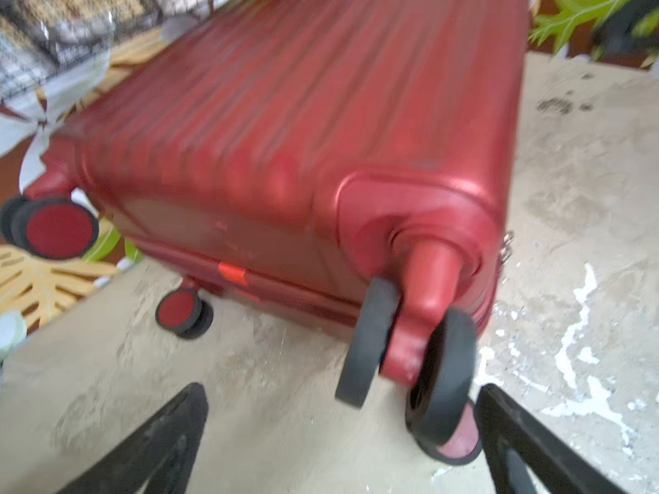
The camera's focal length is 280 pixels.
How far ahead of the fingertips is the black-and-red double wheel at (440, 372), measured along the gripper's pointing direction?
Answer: 6 mm
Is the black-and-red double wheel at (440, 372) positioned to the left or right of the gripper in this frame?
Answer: right
